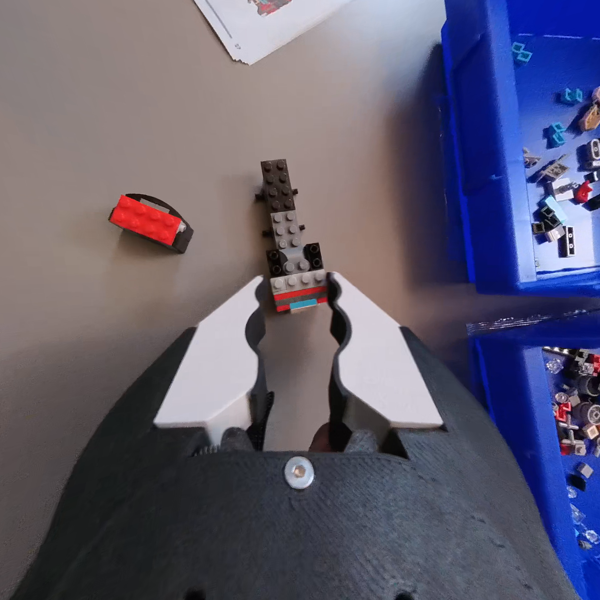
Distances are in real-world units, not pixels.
1. What's the straight distance from pixel <311, 384> over to pixel <323, 444>? Roughly is fine.
That's roughly 4 centimetres.
2. distance from camera to pixel <442, 147>? Roughly is fine.
Pixel <442, 147> sits about 19 centimetres away.
3. how far pixel <521, 89> from pixel <259, 68>
Roughly is fine.
The distance is about 20 centimetres.
4. Is pixel <218, 354> at less than 4 centimetres from the camera? Yes or no?
No.
5. how far between pixel <299, 21> and pixel <442, 147>
Roughly is fine.
Around 13 centimetres, point to point.
